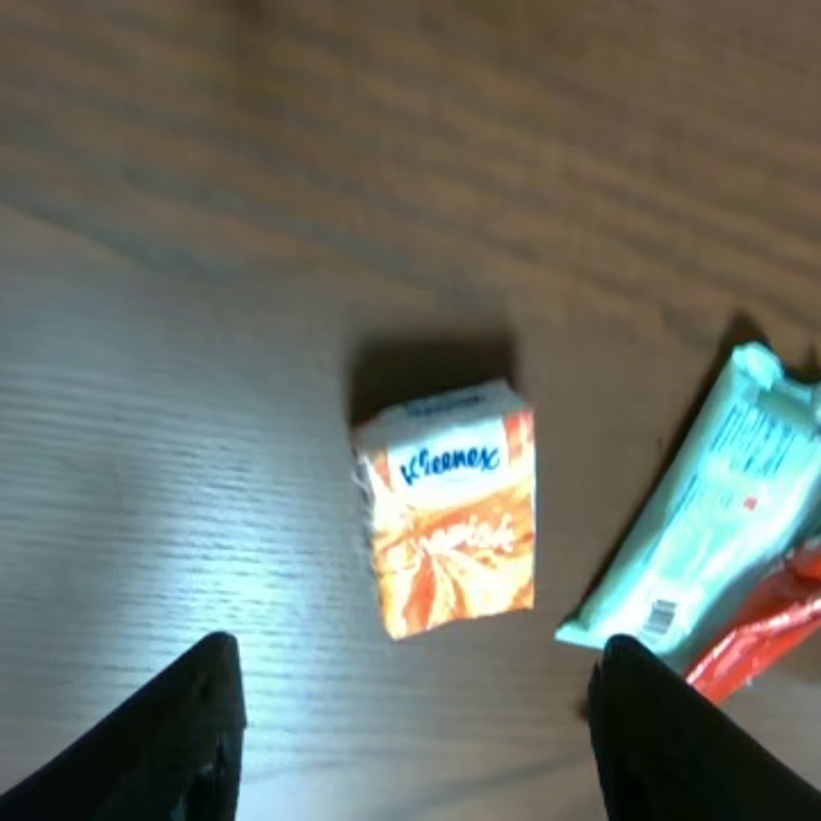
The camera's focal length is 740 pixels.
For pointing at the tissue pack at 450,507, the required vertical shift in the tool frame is down.
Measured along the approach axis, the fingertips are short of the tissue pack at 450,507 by 11.2 centimetres.
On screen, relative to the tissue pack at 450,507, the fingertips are lower.
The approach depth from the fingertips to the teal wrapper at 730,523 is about 14.7 centimetres.
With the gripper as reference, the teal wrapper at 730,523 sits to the right.
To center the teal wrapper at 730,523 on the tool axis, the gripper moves 11.3 centimetres right and 7.8 centimetres down.
